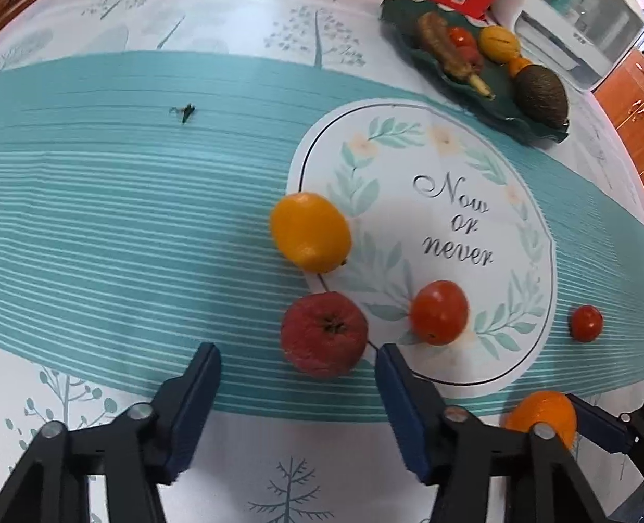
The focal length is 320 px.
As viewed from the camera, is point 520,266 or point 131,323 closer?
point 131,323

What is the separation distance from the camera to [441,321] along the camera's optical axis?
0.430 ft

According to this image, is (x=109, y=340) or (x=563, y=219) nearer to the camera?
(x=109, y=340)

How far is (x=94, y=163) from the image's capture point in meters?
0.138

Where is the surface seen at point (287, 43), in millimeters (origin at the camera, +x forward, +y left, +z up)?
(213, 24, 176)

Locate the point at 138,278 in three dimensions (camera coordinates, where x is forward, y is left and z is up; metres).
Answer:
(0.125, 0.081, -0.007)

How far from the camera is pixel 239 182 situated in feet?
0.506

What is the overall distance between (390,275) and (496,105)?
22.2cm

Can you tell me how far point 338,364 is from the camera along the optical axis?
11.0 cm

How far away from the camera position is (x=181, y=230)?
0.453 feet

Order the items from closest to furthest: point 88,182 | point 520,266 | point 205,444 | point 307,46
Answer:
1. point 205,444
2. point 88,182
3. point 520,266
4. point 307,46

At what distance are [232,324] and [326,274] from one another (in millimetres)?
48

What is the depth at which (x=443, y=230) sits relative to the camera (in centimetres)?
17.5

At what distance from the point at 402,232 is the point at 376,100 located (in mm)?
106

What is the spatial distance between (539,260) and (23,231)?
32.4cm

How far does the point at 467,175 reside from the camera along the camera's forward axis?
200 mm

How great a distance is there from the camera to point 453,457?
6.2 cm

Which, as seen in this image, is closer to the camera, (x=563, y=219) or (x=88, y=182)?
(x=88, y=182)

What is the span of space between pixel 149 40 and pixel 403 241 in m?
0.249

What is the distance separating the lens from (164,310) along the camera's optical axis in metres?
0.123

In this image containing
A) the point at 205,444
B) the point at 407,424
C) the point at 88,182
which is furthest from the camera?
the point at 88,182

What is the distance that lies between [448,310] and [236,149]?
0.134 metres

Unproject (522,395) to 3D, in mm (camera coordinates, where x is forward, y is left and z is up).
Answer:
(151, -121, -77)
